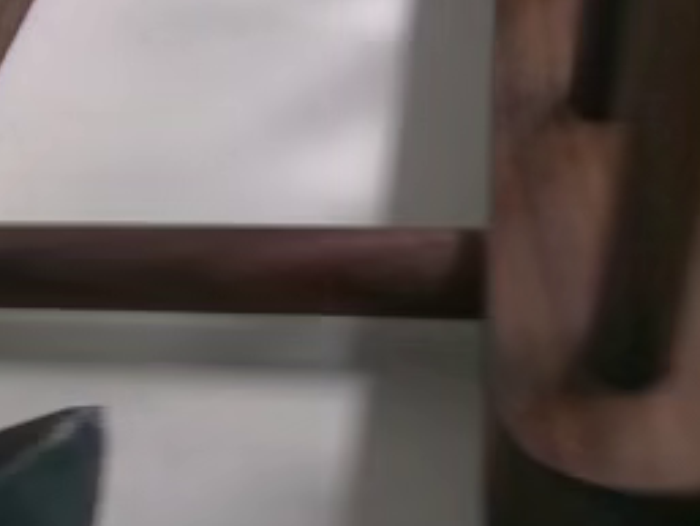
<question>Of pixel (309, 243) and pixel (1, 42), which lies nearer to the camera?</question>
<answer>pixel (309, 243)</answer>
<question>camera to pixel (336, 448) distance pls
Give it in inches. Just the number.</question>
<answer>4.3</answer>
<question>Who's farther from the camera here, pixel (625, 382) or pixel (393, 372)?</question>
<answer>pixel (393, 372)</answer>
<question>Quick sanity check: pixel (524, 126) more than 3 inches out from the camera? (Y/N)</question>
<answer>Y.</answer>
